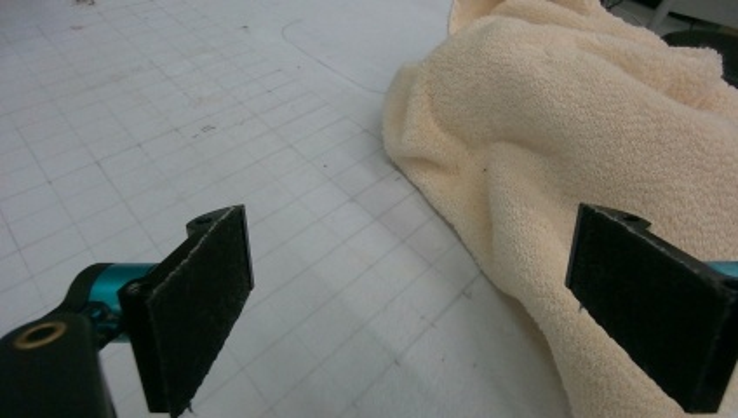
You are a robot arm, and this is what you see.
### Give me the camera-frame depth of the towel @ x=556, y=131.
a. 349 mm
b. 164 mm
b.

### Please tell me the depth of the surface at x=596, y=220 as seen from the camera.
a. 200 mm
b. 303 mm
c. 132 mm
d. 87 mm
d.

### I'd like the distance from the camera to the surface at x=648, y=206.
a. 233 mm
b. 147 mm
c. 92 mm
b.

